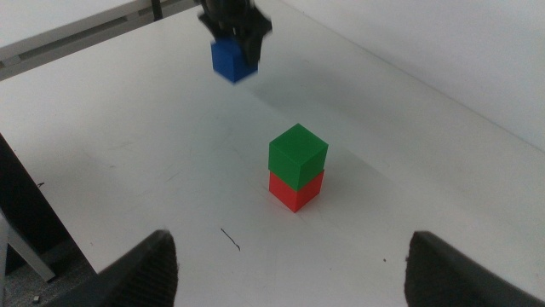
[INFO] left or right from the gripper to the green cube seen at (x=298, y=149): Right
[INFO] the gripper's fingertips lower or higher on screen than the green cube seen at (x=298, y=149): Lower
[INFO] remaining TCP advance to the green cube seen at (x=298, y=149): 324 millimeters
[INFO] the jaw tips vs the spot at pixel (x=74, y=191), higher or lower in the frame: Lower
